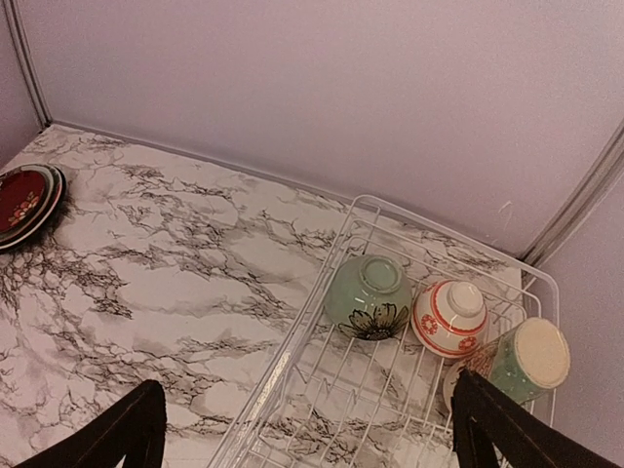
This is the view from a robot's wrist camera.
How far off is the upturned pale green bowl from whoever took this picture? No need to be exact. 15 inches
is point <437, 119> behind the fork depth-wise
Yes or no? not in frame
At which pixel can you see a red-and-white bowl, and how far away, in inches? <448, 317>, 15 inches
